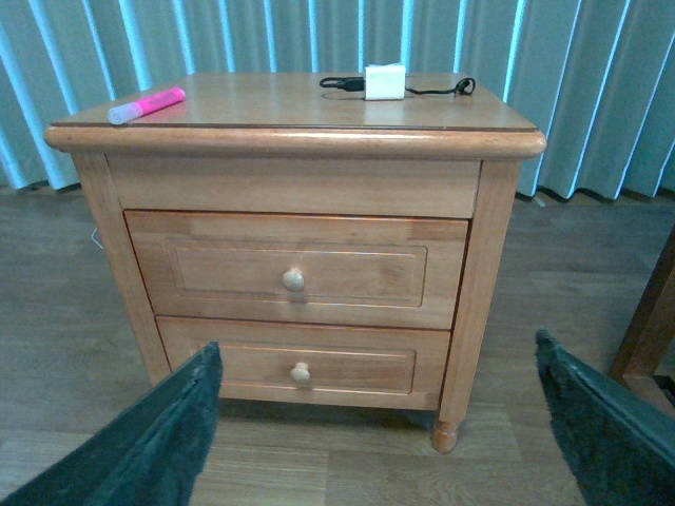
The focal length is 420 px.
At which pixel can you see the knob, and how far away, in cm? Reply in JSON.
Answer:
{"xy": [293, 278], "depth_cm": 46.1}

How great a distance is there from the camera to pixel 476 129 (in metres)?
0.39

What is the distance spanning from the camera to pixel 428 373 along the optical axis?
0.55 meters

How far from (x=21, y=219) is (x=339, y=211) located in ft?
4.65

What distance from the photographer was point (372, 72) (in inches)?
19.55

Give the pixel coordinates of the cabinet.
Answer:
(286, 105)

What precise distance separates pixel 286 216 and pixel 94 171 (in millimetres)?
207

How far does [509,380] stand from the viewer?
773mm

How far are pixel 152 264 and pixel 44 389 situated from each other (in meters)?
0.48

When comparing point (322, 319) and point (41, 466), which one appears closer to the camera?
point (322, 319)

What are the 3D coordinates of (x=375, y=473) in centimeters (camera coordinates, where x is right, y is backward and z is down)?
(5.6, -61.8, 32.0)

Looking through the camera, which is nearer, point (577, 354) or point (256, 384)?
point (256, 384)

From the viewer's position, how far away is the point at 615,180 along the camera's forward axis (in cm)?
151.1

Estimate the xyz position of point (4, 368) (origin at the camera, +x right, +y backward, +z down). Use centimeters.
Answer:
(-65.3, -81.5, 21.6)

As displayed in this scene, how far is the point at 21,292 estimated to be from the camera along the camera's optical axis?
1031mm

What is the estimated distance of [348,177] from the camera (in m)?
0.42

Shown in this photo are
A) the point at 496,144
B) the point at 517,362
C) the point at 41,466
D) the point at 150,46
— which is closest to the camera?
the point at 496,144

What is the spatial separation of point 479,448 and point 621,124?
4.356 ft

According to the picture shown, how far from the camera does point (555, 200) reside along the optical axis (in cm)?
155.0
